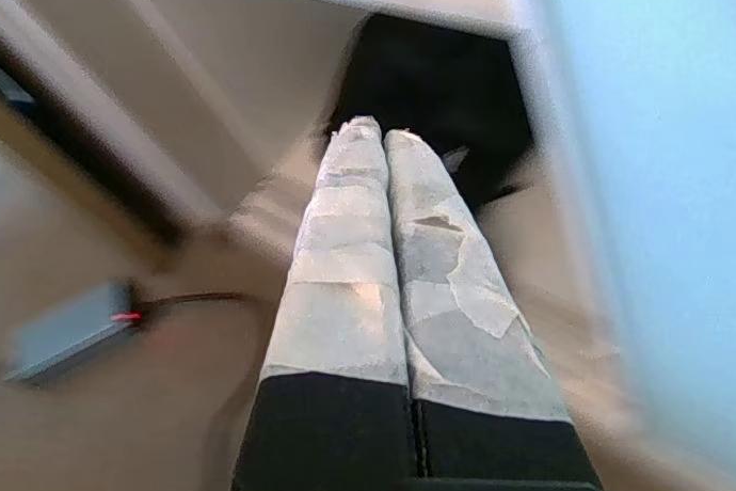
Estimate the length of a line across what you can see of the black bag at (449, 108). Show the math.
Physical size: about 29.5 cm
Opposite edges: (345, 65), (533, 144)
Apparent size = sqrt((533 - 345)^2 + (144 - 65)^2) = 204 px
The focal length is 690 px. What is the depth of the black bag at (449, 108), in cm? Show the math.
Distance = focal length * physical size / apparent size = 690 * 29.5 / 204 = 99.8 cm
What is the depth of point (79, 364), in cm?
115.7
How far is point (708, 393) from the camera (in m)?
0.513
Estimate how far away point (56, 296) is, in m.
1.300
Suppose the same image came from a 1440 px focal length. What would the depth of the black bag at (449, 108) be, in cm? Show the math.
Distance = focal length * physical size / apparent size = 1440 * 29.5 / 204 = 208.2 cm
